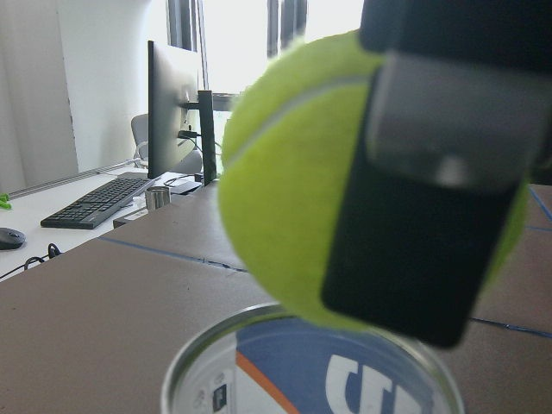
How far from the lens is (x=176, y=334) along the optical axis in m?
0.462

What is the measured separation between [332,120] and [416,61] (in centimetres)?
2.5

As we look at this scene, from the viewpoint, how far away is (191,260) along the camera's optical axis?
25.37 inches

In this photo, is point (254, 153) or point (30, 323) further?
point (30, 323)

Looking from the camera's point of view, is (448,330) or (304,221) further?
(304,221)

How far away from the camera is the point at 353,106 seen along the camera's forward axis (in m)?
0.081

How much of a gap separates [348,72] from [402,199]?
0.029m

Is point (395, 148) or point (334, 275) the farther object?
point (334, 275)

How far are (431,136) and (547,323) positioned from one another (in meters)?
0.553

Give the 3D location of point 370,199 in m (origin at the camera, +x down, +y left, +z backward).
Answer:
(-0.002, -0.018, -0.076)

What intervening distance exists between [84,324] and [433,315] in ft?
1.610

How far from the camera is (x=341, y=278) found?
8.8cm

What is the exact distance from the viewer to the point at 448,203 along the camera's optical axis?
0.226ft

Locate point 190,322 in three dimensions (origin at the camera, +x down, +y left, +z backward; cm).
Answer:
(13.7, 10.4, -48.7)

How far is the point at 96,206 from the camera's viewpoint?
1131 mm

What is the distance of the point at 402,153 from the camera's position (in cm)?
6.8

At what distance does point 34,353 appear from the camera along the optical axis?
16.76 inches

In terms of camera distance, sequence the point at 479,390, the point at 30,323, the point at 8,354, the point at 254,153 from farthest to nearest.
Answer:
the point at 30,323 → the point at 8,354 → the point at 479,390 → the point at 254,153

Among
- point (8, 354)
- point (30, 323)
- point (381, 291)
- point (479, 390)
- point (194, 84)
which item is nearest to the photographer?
point (381, 291)

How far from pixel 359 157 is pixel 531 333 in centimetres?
52.3

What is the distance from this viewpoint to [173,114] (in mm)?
1095

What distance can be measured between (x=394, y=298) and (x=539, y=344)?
486 millimetres

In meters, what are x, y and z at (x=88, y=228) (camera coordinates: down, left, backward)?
(0.048, 0.476, -1.017)
